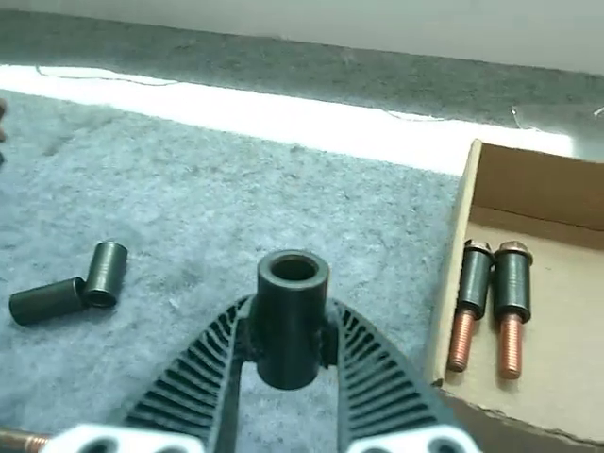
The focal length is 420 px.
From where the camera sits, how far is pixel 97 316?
9.16 inches

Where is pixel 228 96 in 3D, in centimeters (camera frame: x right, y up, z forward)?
(-7.5, 11.6, 38.0)

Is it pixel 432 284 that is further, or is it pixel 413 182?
pixel 413 182

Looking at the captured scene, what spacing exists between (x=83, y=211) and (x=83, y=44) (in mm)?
266

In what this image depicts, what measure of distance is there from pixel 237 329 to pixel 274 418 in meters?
0.11

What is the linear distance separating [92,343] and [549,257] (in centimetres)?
25.8

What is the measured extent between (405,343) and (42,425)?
0.575 feet

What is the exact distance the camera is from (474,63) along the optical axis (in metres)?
0.41

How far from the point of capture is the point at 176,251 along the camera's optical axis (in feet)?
0.86

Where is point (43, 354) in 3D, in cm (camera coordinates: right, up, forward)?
(-13.8, -6.5, 21.8)

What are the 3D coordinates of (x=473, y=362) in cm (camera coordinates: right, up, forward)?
(7.8, -6.7, 20.9)

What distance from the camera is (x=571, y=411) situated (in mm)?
192

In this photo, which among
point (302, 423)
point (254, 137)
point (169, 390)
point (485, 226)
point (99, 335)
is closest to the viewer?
point (169, 390)

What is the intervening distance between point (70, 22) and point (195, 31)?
156 mm

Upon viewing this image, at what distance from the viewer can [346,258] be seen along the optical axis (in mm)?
255

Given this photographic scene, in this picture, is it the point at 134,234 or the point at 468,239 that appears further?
the point at 134,234

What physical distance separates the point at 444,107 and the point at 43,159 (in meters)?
0.32

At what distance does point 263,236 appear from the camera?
26.8cm

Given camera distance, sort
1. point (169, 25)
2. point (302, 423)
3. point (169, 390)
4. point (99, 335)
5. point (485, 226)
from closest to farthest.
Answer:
point (169, 390) < point (302, 423) < point (99, 335) < point (485, 226) < point (169, 25)

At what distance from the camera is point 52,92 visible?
391 mm

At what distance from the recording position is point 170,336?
22.4cm

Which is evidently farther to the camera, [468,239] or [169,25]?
[169,25]

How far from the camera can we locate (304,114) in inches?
14.09
